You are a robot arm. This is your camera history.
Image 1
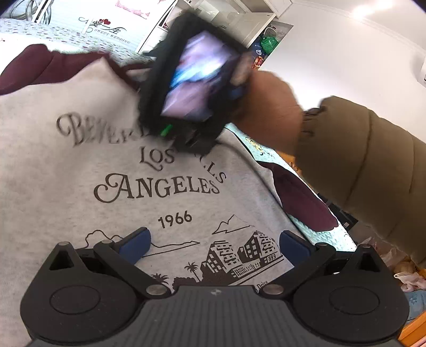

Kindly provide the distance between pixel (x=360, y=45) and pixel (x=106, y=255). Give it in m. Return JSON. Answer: {"answer_m": 2.63}
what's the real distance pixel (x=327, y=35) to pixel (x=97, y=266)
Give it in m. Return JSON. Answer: {"answer_m": 2.80}
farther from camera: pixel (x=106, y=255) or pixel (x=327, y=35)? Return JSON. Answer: {"answer": "pixel (x=327, y=35)"}
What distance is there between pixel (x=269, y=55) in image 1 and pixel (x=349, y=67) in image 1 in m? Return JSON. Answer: {"answer_m": 1.13}
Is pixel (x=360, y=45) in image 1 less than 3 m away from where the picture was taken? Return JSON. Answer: {"answer": true}
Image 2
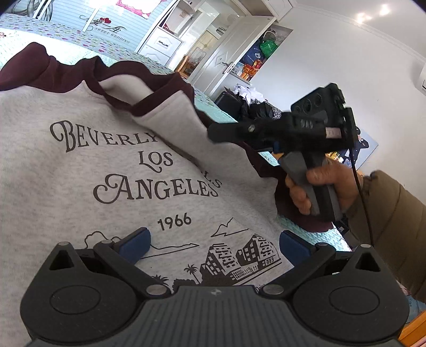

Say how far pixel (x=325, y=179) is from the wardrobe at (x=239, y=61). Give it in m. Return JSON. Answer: {"answer_m": 2.79}
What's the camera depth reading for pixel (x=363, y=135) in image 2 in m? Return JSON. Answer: {"answer_m": 1.48}
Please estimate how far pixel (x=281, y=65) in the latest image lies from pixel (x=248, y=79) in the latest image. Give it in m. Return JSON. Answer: {"answer_m": 0.52}
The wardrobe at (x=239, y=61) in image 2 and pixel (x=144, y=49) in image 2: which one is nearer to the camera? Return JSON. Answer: {"answer": "pixel (x=144, y=49) in image 2"}
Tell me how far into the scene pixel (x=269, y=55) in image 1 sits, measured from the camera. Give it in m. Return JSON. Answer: {"answer_m": 2.24}
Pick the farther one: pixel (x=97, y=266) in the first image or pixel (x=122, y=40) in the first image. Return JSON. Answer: {"answer": "pixel (x=122, y=40) in the first image"}
